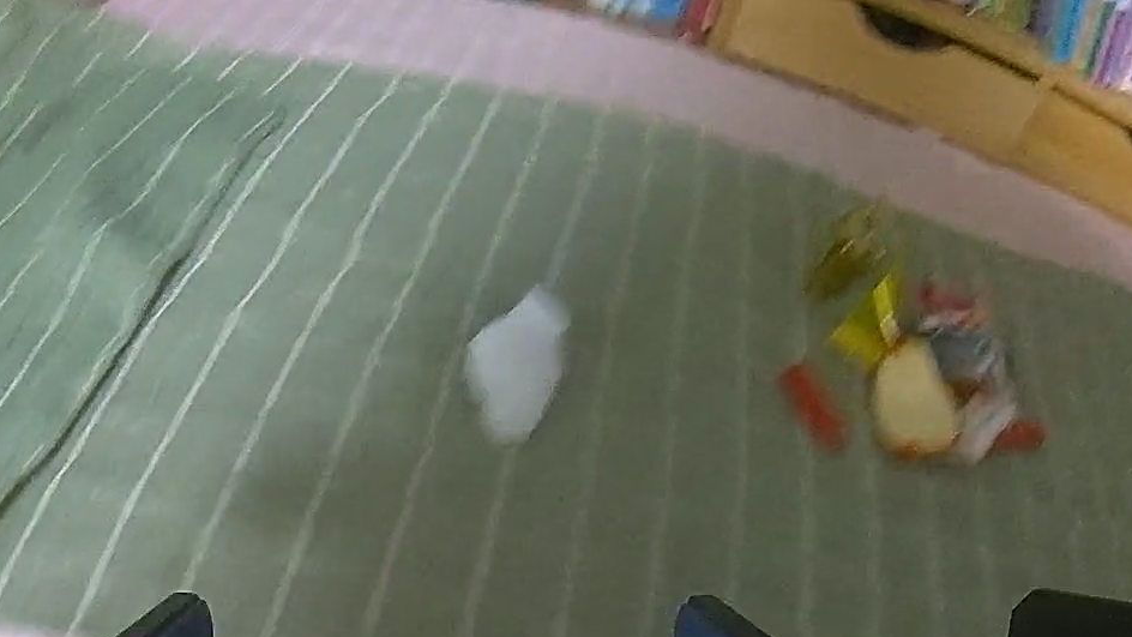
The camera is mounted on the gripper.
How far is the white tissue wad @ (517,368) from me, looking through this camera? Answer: 13.0 in
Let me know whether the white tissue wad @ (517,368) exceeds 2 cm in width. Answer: yes
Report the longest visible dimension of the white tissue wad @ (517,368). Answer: 2.3 in
